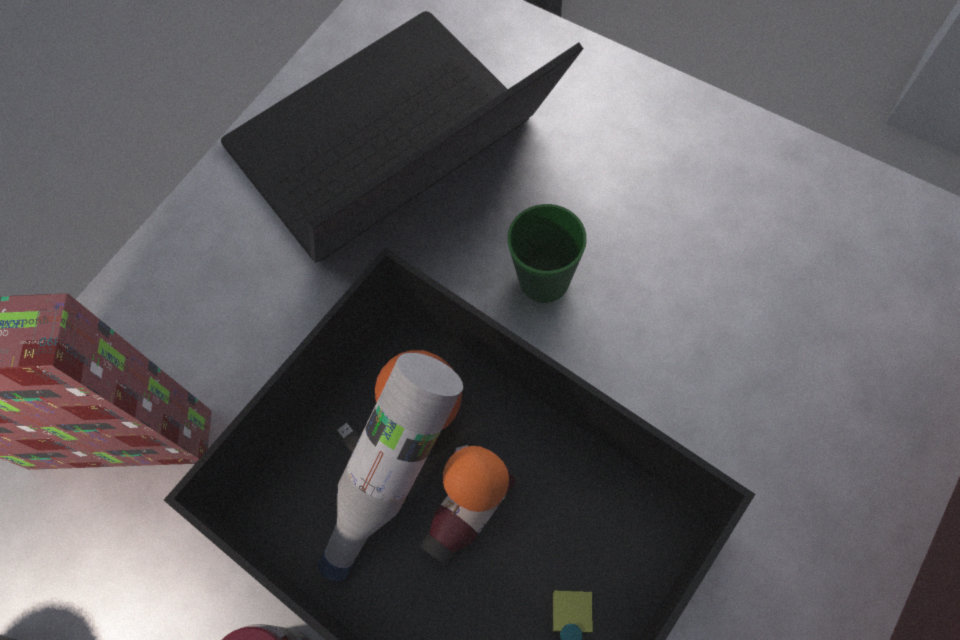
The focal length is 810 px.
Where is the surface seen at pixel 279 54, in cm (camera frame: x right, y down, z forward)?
(-53.3, -70.6, 214.8)

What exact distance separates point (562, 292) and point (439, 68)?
33.9 centimetres

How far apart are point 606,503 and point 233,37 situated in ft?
6.09

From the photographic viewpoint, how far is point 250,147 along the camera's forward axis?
96.2cm

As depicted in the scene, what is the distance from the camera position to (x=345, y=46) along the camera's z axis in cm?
103.1

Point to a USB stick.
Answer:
(349, 437)

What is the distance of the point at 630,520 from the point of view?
78.0cm

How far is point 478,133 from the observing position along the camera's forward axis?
0.83 metres

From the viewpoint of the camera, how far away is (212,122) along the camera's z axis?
207.1 cm

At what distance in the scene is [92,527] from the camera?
2.642ft

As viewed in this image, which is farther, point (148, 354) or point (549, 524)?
point (148, 354)

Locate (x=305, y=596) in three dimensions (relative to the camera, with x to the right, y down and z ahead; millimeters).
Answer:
(-160, 254, 741)

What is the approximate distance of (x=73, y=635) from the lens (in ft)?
2.51

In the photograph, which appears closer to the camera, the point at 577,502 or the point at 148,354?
the point at 577,502

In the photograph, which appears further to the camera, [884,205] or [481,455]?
[884,205]

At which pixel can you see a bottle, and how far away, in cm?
(389, 455), 67.6 cm

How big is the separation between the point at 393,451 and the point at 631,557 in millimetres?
262

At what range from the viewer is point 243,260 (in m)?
0.92

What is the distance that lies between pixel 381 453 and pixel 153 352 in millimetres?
346
